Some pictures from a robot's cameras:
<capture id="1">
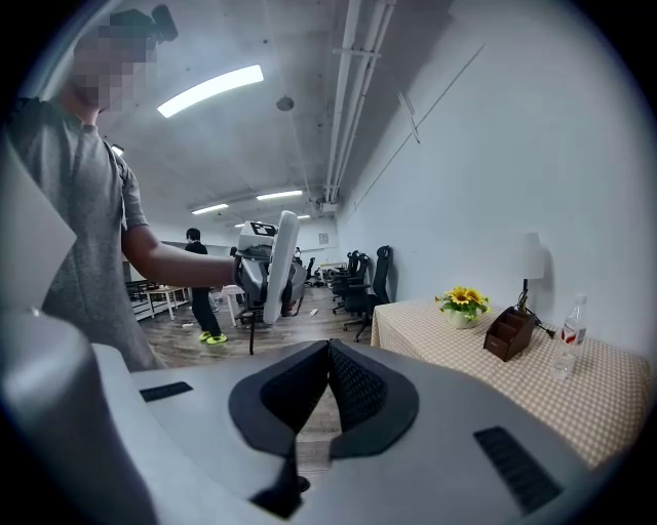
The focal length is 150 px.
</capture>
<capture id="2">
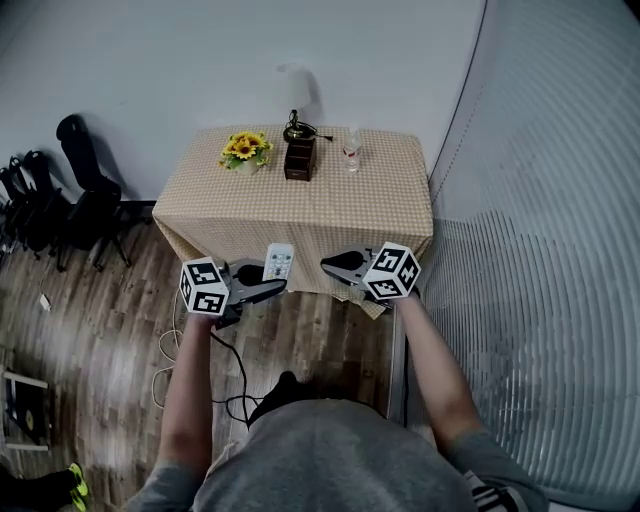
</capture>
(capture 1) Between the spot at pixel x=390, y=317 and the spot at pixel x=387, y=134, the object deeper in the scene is the spot at pixel x=387, y=134.
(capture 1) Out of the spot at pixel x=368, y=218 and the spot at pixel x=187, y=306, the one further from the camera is the spot at pixel x=187, y=306.
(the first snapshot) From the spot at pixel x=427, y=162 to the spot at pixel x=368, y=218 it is 168 cm.
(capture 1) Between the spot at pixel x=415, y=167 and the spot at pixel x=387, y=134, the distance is 73 cm.
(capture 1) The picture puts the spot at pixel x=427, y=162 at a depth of 100 cm.
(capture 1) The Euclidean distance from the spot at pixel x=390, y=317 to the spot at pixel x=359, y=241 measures 281 cm.
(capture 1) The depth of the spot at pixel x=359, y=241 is 344 cm.
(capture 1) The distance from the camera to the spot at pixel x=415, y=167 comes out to 118 cm.
